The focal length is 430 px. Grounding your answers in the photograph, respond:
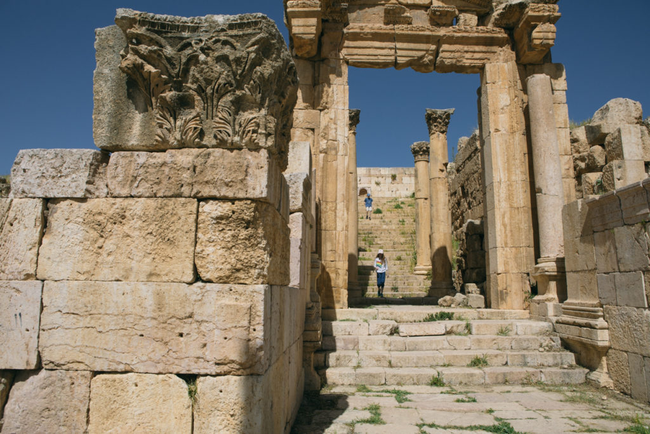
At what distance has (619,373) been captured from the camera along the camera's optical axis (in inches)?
205

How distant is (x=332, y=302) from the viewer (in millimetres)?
7824

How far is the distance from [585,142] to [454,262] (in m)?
6.97

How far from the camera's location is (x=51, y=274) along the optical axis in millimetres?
2732

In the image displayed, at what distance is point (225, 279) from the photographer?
8.60ft

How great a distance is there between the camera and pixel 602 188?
24.5ft

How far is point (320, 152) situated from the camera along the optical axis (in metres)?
8.57

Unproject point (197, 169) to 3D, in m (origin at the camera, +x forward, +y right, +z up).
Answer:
(2.73, -0.80, 0.30)

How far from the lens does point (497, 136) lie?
8.70 m

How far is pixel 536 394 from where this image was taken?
5.12 m

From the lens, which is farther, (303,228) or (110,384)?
(303,228)

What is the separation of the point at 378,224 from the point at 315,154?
12977 millimetres

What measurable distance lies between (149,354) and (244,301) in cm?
65

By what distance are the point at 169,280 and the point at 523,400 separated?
4.23 metres

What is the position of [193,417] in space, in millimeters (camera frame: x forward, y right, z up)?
(2504, -756, -1153)

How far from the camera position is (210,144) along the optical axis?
2779 millimetres

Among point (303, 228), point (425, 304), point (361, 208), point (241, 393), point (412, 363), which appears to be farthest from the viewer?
point (361, 208)

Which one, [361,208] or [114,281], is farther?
[361,208]

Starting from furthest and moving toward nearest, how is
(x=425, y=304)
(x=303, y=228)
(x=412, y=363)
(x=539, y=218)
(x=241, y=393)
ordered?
1. (x=425, y=304)
2. (x=539, y=218)
3. (x=412, y=363)
4. (x=303, y=228)
5. (x=241, y=393)

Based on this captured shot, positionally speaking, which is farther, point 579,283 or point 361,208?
point 361,208

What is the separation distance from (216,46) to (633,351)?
17.9 feet

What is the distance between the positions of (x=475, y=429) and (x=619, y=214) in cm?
317

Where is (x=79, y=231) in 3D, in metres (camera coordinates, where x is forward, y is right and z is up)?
(2.77, -1.57, -0.09)
